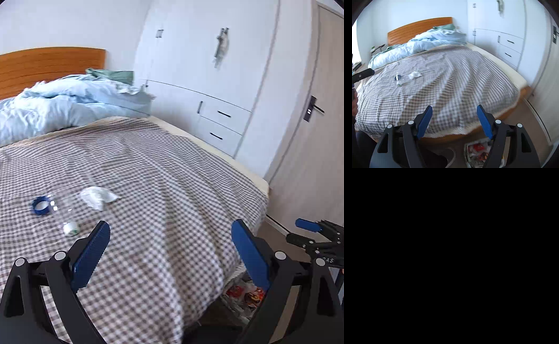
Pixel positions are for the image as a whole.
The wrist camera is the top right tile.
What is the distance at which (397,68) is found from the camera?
602 millimetres

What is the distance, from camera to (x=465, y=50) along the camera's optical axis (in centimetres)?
73.6

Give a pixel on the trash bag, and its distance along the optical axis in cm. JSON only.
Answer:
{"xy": [476, 152], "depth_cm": 33.8}

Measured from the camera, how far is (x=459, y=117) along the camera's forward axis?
25.1 cm

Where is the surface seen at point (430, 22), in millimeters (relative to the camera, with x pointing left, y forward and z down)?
(594, 1391, -1519)

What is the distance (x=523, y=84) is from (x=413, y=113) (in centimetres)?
57.8

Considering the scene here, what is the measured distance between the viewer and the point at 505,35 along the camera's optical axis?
0.798m

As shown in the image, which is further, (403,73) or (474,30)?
(474,30)

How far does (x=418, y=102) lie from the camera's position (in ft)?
0.955

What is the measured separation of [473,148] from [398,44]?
7.674 ft

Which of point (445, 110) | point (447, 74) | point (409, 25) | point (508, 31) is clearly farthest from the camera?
point (409, 25)

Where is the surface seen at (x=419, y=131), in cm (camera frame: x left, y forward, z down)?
(3.5, 6.3, 4.5)

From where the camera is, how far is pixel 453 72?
1.447ft

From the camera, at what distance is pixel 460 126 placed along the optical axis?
0.254 meters

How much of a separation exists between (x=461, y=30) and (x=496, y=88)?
2.061 meters

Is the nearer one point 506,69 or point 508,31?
point 506,69

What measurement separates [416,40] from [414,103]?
1120mm

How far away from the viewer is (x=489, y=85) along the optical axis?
0.347m
